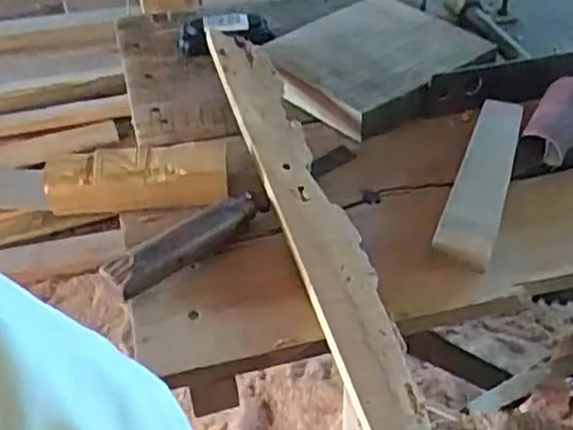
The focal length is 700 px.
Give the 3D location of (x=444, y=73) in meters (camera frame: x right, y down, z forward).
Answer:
(0.157, -0.141, 0.688)

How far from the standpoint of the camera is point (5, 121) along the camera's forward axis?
206.1 cm

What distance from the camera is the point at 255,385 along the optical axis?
1307 mm

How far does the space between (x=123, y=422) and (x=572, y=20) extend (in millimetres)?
803

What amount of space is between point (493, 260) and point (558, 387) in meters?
0.138

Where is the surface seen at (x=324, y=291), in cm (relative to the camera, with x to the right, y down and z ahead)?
(2.8, 5.6, 50.8)

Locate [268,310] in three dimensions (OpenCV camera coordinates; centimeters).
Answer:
(-1.4, 7.2, 52.5)

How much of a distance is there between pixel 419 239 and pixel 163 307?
0.671 feet

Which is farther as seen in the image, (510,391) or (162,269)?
(510,391)

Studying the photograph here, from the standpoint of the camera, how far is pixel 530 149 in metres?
0.611

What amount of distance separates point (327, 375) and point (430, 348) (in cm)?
58.9

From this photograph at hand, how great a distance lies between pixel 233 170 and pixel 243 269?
0.114 metres

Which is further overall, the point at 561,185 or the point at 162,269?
the point at 561,185

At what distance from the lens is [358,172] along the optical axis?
2.090ft

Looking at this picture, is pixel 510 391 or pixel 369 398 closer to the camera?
pixel 369 398

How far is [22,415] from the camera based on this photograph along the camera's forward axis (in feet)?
0.629

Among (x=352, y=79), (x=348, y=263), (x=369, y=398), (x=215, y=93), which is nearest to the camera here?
(x=369, y=398)

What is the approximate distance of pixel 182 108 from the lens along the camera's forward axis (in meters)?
0.754

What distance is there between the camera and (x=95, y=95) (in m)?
2.096

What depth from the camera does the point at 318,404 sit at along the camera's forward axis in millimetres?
1153

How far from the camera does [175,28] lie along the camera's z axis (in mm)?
826

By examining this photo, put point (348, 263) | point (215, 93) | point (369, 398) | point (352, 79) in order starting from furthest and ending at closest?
point (215, 93) > point (352, 79) > point (348, 263) > point (369, 398)

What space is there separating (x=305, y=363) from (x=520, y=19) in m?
0.728
